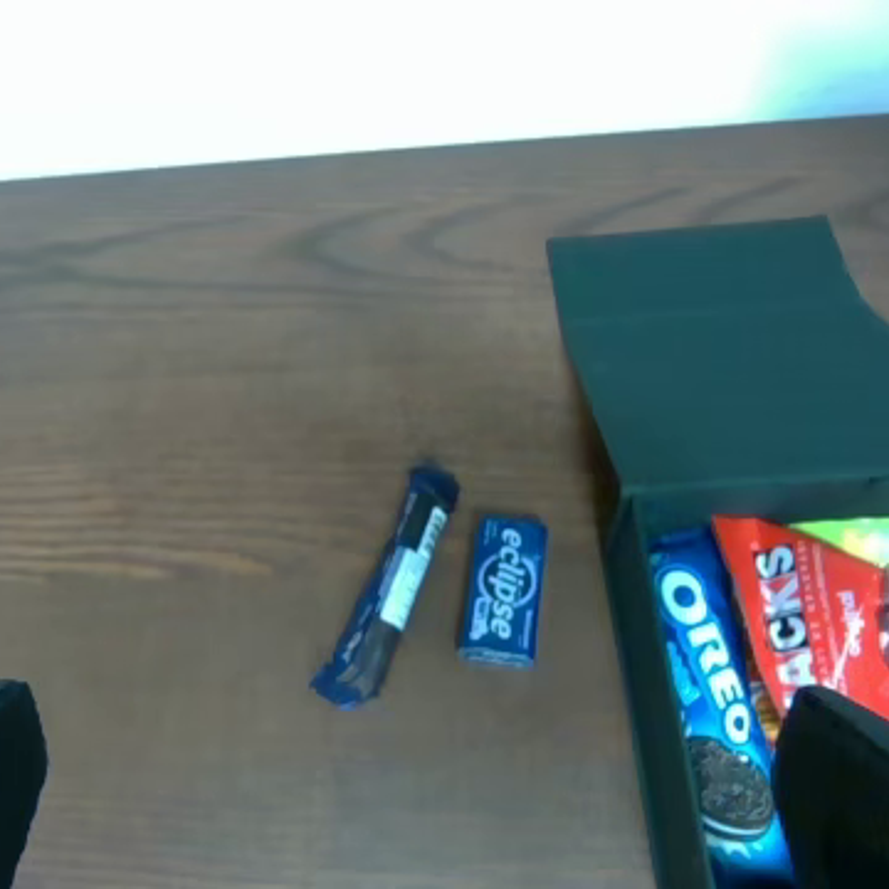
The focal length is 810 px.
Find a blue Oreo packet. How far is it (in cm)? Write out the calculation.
Location: (727, 742)
Opposite edges: (682, 718), (752, 704)
Size in the image = √((752 - 682)² + (718 - 704)²) = 71 px
True size ≈ 3.2 cm
Distance = focal length × true size / size in the image = 810 × 3.2 / 71 = 36.5 cm
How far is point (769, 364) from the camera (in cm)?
47.5
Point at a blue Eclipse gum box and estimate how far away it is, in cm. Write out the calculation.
Location: (512, 534)
Opposite edges: (496, 662), (510, 516)
Size in the image = √((510 - 496)² + (662 - 516)²) = 147 px
True size ≈ 8.0 cm
Distance = focal length × true size / size in the image = 810 × 8.0 / 147 = 44.1 cm
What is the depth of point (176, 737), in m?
0.428
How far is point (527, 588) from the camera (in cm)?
43.0
